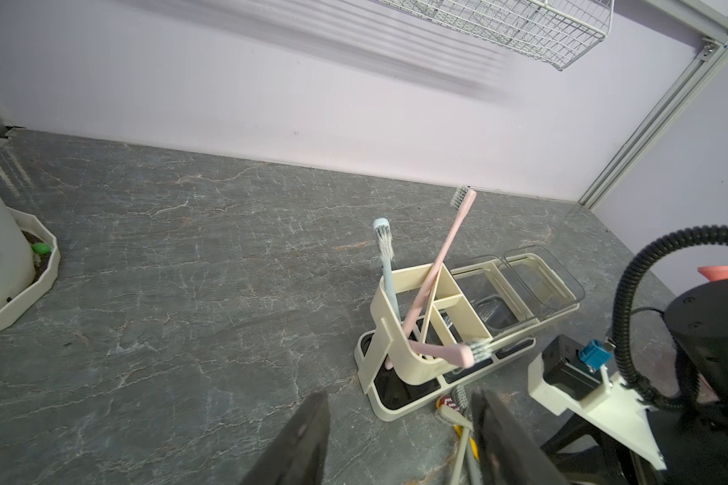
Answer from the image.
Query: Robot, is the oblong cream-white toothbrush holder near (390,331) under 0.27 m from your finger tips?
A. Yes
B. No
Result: A
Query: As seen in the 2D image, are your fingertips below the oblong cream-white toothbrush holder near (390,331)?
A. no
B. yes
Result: B
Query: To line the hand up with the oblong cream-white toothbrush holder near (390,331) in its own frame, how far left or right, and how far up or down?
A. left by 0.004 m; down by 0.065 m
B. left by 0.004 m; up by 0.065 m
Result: A
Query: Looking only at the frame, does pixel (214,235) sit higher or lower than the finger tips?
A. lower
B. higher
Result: B
